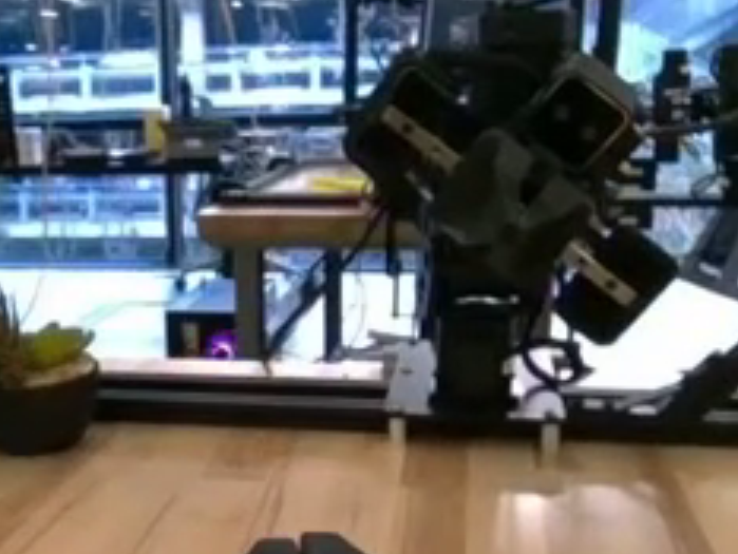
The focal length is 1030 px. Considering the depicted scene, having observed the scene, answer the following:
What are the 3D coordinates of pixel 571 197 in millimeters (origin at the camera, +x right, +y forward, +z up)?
(102, 565, 39)

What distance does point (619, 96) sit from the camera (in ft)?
1.951

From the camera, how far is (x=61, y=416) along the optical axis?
70.2 cm

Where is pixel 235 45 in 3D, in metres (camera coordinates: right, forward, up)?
(-0.573, 4.416, 0.961)

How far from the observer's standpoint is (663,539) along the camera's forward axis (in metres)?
0.591

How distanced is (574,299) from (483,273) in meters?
0.136

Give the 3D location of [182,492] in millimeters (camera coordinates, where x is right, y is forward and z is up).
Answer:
(-120, 640, -138)

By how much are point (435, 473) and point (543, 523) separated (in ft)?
0.305

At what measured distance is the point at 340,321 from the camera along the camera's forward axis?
10.035 feet

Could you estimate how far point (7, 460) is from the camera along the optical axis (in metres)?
0.692

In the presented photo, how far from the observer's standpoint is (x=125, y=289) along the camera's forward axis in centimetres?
407.1

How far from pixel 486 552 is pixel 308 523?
0.342 ft

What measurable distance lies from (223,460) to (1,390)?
0.531ft

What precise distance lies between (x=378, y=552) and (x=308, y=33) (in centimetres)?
399.8

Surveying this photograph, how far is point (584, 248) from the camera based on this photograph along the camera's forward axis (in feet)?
1.988

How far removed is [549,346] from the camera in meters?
0.776

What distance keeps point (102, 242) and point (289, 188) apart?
91.79 inches

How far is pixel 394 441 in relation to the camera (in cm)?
74.4
